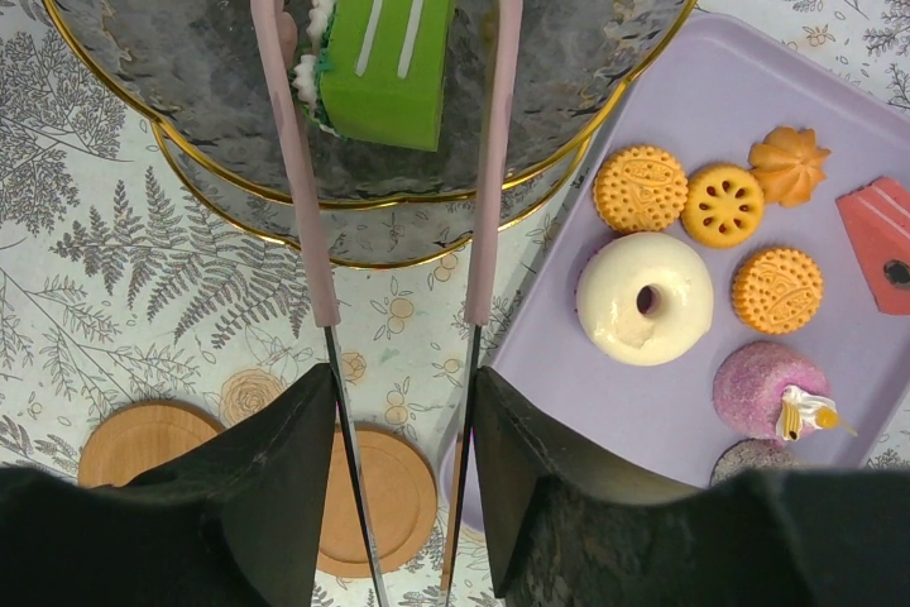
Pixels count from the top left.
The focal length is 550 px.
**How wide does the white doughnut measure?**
That'd be about 69 millimetres.

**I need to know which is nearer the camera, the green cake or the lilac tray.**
I'd say the green cake.

